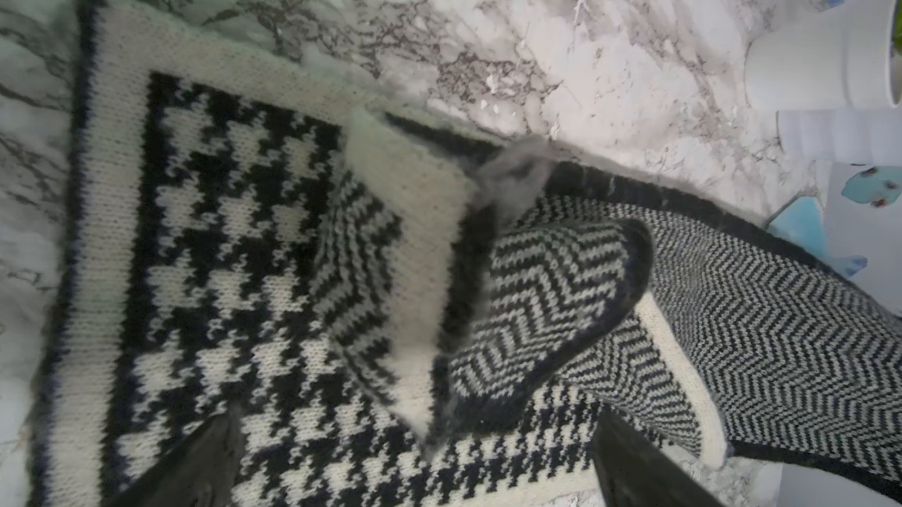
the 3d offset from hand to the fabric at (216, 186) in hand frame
0.068 m left; 0.040 m up; 0.058 m forward
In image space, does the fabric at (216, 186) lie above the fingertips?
yes
